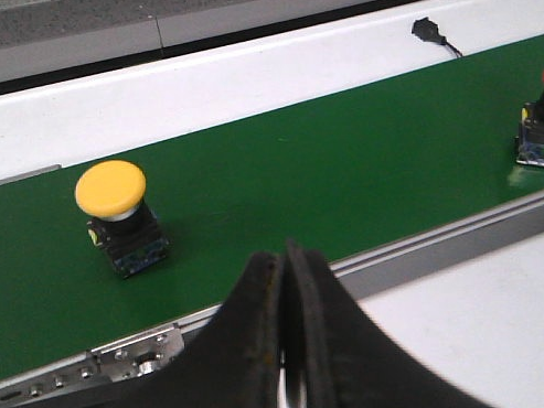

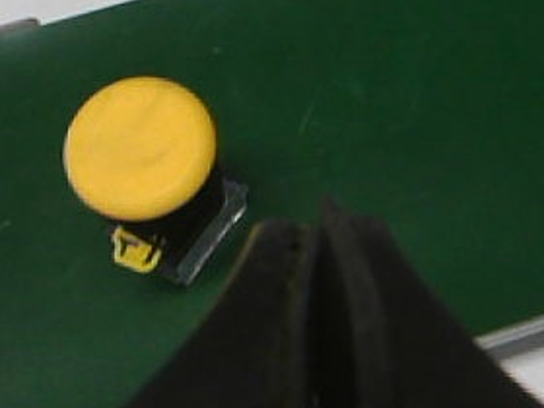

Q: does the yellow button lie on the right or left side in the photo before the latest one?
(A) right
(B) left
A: B
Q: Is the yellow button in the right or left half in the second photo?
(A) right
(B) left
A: B
